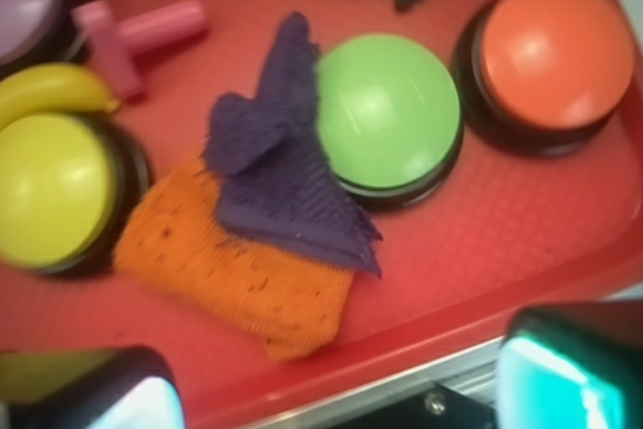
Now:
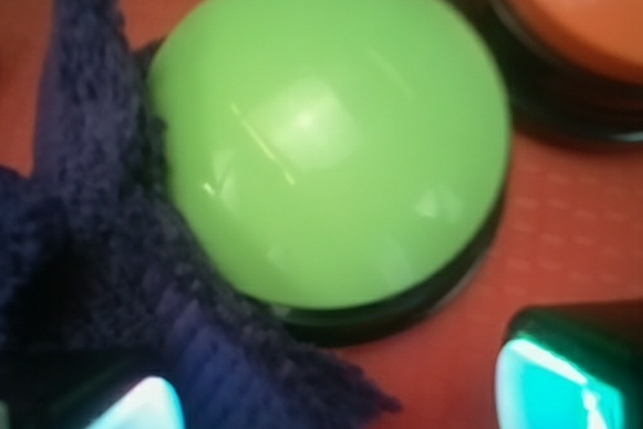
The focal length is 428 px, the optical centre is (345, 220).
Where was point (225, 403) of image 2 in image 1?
[325, 203]
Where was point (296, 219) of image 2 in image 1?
[364, 145]
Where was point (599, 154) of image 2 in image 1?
[515, 155]
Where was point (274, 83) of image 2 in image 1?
[367, 90]
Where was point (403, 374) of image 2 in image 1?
[388, 232]
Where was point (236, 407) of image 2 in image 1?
[329, 205]
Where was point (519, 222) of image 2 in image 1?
[463, 178]
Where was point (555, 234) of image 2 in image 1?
[479, 188]
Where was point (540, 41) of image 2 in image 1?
[489, 94]
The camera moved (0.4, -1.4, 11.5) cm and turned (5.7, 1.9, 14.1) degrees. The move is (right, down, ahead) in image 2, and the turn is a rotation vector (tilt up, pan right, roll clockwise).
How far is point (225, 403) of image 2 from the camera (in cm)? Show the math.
Match in image 1: (325, 203)
Lens distortion: small
Corrected for the turn = (325, 203) rotated by (-5.7, -1.9, -14.1) degrees = (313, 252)
Shift in y = 252 − 403 = -151 px
Pixels from centre = 252 − 220 = 32 px
Depth = (focal length × move down − pixels from centre × move ahead) / shift = (428 × (-1.4) − 32 × 11.5) / (-151) = (-599.2 − 368) / (-151) = -967.2 / (-151) = 6.4 cm
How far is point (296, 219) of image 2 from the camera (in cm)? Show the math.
Match in image 1: (364, 145)
Lens distortion: small
Corrected for the turn = (364, 145) rotated by (-5.7, -1.9, -14.1) degrees = (336, 187)
Shift in x = 336 − 296 = 40 px
Pixels from centre = 336 − 345 = -9 px
Depth = (focal length × move right − pixels from centre × move ahead) / shift = (428 × 0.4 − (-9) × 11.5) / 40 = (171.2 − (-103.5)) / 40 = 274.7 / 40 = 6.9 cm
